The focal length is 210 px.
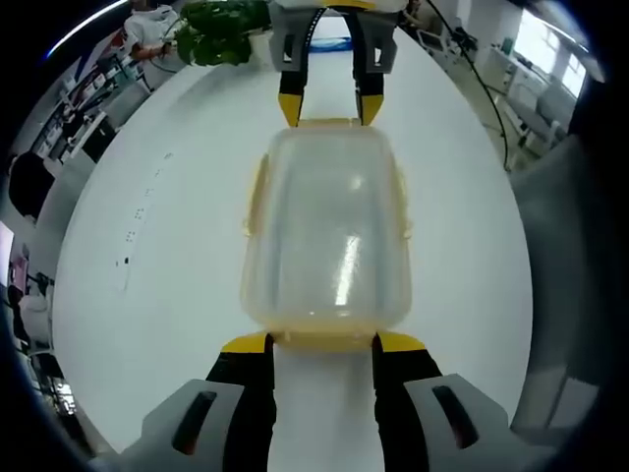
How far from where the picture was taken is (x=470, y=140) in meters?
0.262

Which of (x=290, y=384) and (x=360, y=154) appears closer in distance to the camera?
(x=290, y=384)

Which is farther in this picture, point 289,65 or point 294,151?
point 294,151

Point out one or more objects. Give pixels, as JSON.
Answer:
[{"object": "green leafy plant", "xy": [221, 29]}]

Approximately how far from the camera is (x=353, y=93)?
1.043 feet

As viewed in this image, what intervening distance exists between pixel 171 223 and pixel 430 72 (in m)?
0.683

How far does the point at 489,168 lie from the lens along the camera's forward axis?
237mm

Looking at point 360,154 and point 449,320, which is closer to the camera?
point 449,320

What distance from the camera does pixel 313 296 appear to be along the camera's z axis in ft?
0.561

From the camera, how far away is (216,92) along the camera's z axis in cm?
38.3

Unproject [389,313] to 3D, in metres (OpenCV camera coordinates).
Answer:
(0.062, 0.071, 0.171)

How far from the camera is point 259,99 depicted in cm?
33.3

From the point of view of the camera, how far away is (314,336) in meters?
0.108

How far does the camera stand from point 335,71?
369 millimetres

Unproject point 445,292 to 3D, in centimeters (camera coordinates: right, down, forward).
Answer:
(12.6, 5.8, 17.8)

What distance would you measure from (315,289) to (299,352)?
62mm

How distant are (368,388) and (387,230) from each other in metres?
0.157

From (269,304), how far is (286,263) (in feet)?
0.131
